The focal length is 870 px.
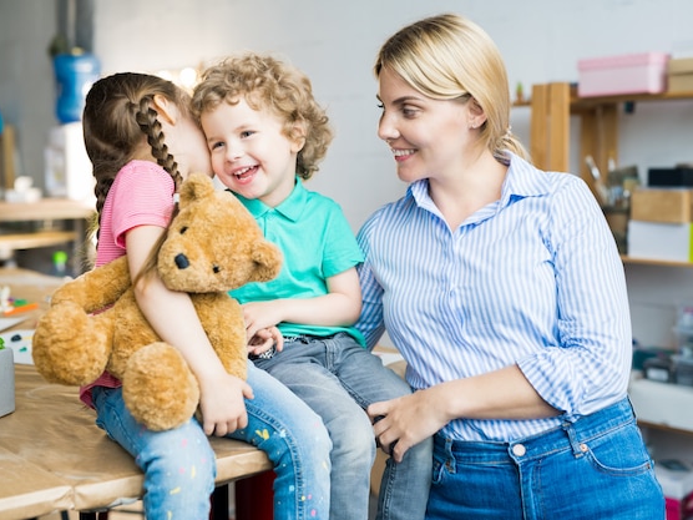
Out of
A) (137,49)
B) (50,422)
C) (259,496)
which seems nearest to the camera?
(50,422)

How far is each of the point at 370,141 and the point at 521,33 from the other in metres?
0.83

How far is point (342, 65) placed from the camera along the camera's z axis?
149 inches

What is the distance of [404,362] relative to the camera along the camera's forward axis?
1.81 metres

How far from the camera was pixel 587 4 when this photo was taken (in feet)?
9.44

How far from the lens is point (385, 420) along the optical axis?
1357 millimetres

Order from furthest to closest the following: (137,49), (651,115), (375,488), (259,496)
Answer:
(137,49) > (651,115) > (375,488) > (259,496)

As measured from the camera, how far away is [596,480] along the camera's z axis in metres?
1.33

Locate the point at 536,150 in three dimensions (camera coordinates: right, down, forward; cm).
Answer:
(60, -35, 275)

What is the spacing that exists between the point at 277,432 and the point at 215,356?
0.44 feet

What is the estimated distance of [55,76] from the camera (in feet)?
18.4

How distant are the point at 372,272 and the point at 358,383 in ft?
0.74

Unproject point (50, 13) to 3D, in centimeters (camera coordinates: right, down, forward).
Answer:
(-194, -162, 572)

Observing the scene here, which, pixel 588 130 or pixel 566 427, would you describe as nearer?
pixel 566 427

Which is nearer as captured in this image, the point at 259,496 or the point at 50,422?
the point at 50,422

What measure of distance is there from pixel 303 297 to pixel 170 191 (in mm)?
322

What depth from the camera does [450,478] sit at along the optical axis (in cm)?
139

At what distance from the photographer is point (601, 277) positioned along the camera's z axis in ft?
4.41

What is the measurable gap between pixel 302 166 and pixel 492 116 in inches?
14.7

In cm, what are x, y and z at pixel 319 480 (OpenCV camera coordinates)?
(-4, 30, 117)

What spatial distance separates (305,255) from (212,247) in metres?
0.37

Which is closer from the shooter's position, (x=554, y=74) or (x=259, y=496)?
(x=259, y=496)

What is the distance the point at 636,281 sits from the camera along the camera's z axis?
288cm
